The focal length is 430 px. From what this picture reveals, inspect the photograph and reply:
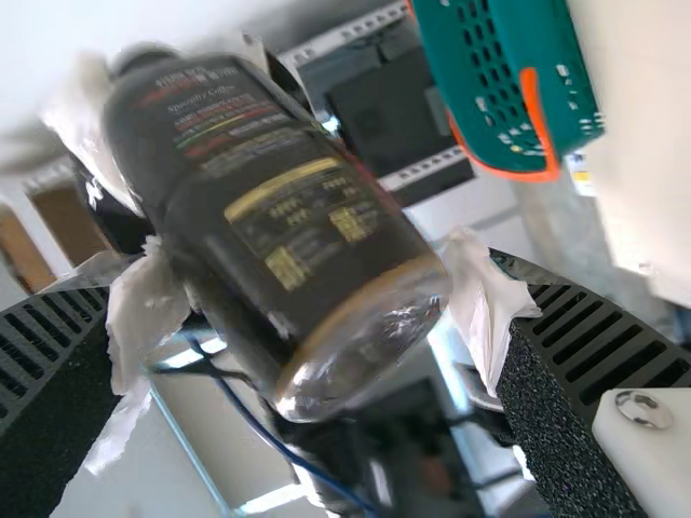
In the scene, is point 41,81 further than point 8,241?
No

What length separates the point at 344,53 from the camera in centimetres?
104.2

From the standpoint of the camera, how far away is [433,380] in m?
2.497

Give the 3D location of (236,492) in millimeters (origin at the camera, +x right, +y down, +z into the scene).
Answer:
(-728, 1551, 2792)

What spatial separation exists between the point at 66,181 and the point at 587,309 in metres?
1.448

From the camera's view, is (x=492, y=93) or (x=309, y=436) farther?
(x=492, y=93)

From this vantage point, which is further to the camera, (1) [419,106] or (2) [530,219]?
(2) [530,219]

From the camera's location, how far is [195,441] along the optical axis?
2.696 metres

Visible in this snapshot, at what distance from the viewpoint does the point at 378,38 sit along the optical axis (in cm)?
105.4

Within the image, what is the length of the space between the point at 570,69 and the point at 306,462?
45.3cm

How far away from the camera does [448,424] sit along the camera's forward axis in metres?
2.556

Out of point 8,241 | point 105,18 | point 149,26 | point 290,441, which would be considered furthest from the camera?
point 8,241

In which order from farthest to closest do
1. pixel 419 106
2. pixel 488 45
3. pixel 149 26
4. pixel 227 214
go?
pixel 419 106 → pixel 149 26 → pixel 488 45 → pixel 227 214

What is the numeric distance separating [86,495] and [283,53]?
2.197 metres

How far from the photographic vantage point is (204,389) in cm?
260.6

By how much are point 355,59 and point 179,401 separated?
2345mm

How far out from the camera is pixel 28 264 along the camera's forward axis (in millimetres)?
1269

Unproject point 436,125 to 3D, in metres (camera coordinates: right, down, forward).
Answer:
(0.226, -0.334, 1.061)

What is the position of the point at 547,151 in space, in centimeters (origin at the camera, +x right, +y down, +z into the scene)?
(21.6, -11.5, 45.1)

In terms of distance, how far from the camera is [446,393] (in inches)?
98.85

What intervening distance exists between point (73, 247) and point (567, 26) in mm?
1215

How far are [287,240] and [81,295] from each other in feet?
0.145

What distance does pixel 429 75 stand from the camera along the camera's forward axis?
1047 mm
